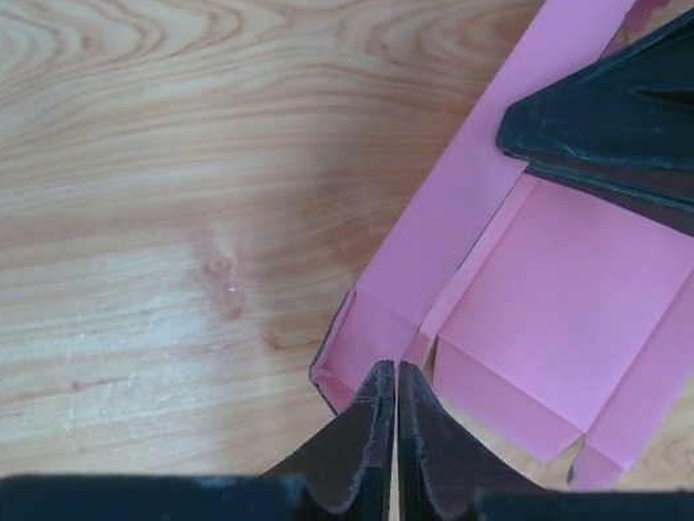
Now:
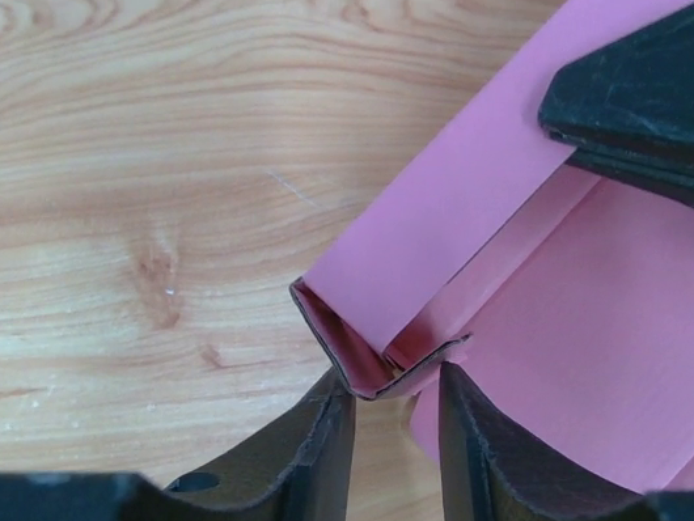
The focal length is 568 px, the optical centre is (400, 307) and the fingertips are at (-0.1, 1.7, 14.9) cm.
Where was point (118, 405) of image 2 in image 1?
[194, 385]
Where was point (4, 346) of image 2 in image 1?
[85, 343]
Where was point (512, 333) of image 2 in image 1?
[497, 296]
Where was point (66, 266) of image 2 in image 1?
[136, 271]
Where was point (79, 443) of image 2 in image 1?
[162, 419]
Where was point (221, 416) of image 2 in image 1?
[282, 387]
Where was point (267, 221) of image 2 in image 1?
[312, 227]
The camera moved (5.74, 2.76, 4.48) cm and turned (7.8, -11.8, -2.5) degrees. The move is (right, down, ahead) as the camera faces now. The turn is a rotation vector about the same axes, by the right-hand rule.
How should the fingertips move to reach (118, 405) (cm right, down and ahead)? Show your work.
In image 1: (194, 385)
Lens distortion: small
Without the rotation = (194, 385) rotated by (-7.8, 11.8, 2.5) degrees = (311, 453)
Parallax in x = 311 − 118 = 193 px
Pixels from centre = 311 − 400 = -89 px
Depth = (focal length × move right − pixels from centre × move ahead) ÷ parallax = (568 × 5.74 − (-89) × 4.48) ÷ 193 = (3260.32 − (-398.72)) ÷ 193 = 3659.04 ÷ 193 = 19.0 cm
Right of the camera = (x − centre x) × depth ÷ focal length = (118 − 400) × 19.0 ÷ 568 = -9.4 cm
Down from the camera = (y − centre y) × depth ÷ focal length = (405 − 307) × 19.0 ÷ 568 = 3.3 cm
Offset = (right, down, depth) − fingertips = (-9.4, 3.3, 19.0) − (-0.1, 1.7, 14.9) = (-9.3, 1.6, 4.1) cm
Would closing now pinch that exact spot? no
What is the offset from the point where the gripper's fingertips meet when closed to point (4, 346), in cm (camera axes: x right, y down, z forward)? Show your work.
In image 1: (85, 343)
Lens distortion: small
Without the rotation = (85, 343) rotated by (-7.8, 11.8, 2.5) degrees = (218, 405)
Parallax in x = 218 − 4 = 214 px
Pixels from centre = 218 − 400 = -182 px
Depth = (focal length × move right − pixels from centre × move ahead) ÷ parallax = (568 × 5.74 − (-182) × 4.48) ÷ 214 = (3260.32 − (-815.36)) ÷ 214 = 4075.68 ÷ 214 = 19.0 cm
Right of the camera ≈ -13.4 cm
Down from the camera ≈ 1.3 cm
Offset = (right, down, depth) − fingertips = (-13.4, 1.3, 19.0) − (-0.1, 1.7, 14.9) = (-13.3, -0.4, 4.1) cm
Would closing now pinch that exact spot? no
